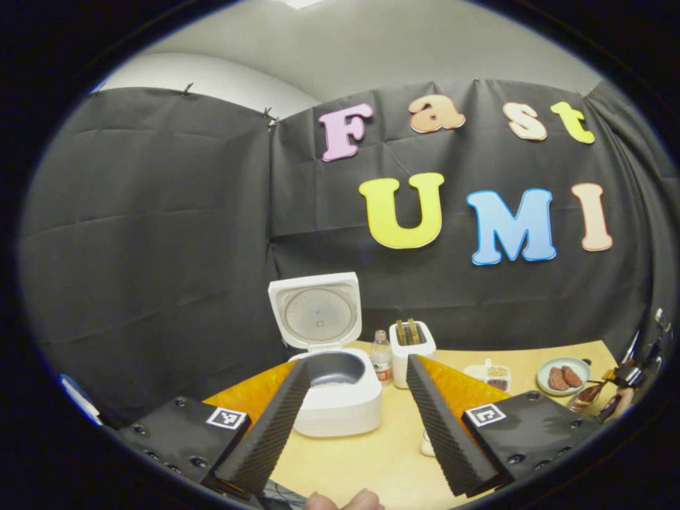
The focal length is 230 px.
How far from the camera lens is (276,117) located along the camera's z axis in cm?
131.3

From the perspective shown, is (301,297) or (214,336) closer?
(301,297)

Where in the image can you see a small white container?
(426, 445)

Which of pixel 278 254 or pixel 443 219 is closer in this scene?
pixel 443 219

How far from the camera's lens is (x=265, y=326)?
3.519ft

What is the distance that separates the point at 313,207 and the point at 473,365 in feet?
3.473

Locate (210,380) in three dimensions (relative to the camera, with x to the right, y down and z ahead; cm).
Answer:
(-58.4, 61.5, 73.4)

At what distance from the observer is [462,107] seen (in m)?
0.670

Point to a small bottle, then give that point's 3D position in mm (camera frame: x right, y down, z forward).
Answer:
[382,356], at (124, 353, 620)

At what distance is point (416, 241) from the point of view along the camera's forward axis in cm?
87.4

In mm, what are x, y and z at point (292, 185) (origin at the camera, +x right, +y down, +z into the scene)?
(-264, -429, 1161)

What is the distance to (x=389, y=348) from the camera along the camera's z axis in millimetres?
644

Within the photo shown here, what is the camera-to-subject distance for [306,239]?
1.126 metres

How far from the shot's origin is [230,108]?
37.99 inches

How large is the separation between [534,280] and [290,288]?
917 mm

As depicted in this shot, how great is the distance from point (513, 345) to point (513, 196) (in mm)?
740

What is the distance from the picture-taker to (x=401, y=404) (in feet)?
1.682

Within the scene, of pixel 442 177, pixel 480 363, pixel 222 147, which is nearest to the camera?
pixel 480 363

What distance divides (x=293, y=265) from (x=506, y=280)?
1.011 m

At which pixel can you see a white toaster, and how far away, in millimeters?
(413, 343), 636 millimeters

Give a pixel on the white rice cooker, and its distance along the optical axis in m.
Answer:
[335,404], 0.376 m
